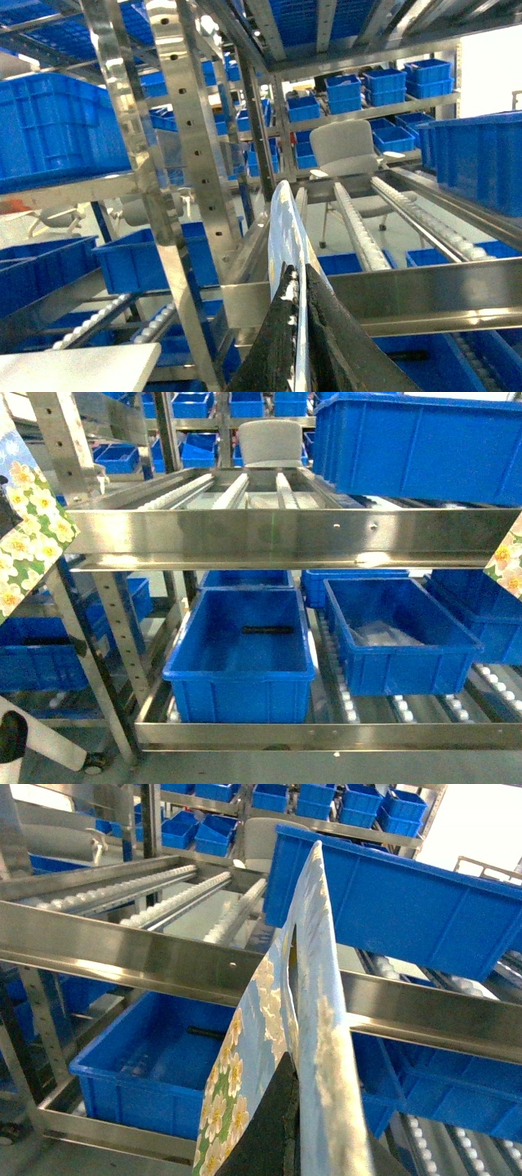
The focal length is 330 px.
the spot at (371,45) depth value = 113 cm
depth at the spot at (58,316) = 113 cm
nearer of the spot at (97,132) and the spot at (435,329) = the spot at (435,329)
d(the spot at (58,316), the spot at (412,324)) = 118 cm
